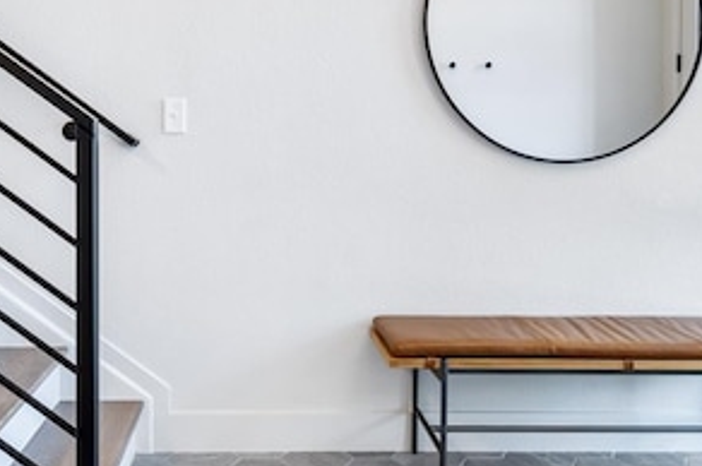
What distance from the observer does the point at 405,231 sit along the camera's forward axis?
2746mm

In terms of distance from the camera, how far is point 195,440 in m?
2.74

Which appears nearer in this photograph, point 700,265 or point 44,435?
point 44,435

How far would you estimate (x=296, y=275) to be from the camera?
2735mm

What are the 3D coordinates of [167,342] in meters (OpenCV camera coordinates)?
(-0.62, 0.36, 2.72)

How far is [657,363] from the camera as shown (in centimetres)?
246

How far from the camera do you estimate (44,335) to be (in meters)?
2.66

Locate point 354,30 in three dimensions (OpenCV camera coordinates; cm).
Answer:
(1, -68, 264)

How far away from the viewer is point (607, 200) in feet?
9.20

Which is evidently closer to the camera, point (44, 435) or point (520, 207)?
point (44, 435)

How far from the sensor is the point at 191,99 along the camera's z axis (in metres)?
2.62

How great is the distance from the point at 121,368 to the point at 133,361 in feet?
0.14

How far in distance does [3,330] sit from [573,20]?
2.15 metres

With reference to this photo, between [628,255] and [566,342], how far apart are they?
1.83 ft

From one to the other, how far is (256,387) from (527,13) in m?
1.54

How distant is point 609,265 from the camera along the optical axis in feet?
9.27

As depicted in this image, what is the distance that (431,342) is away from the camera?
7.86 feet

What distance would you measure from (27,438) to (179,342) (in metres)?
0.66

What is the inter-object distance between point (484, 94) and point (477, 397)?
1010 millimetres

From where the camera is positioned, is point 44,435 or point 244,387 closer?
point 44,435

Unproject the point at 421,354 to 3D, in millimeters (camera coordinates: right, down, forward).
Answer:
(195, 335, 2377)
